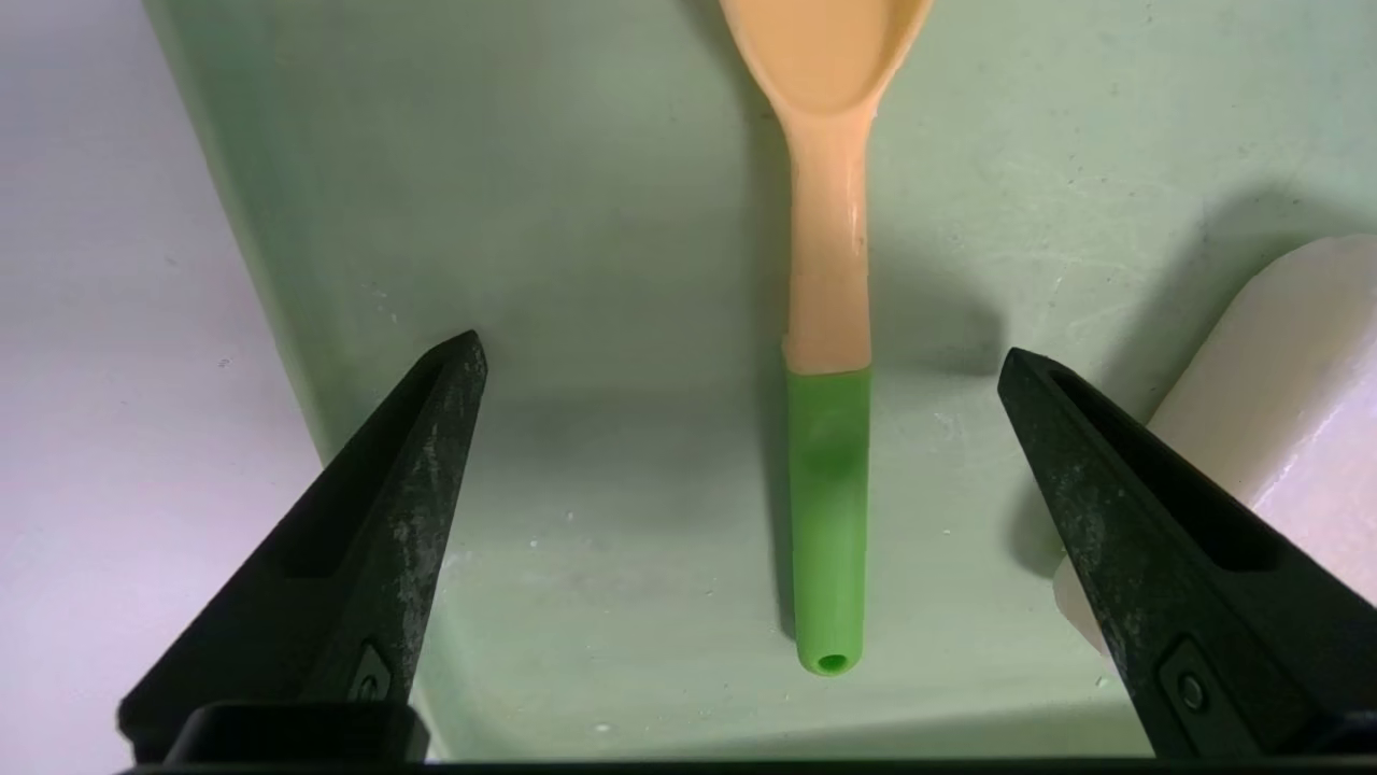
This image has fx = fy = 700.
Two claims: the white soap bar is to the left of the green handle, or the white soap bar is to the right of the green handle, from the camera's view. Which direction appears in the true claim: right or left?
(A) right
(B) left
A

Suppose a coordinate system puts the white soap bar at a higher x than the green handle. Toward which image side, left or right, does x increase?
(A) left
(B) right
B

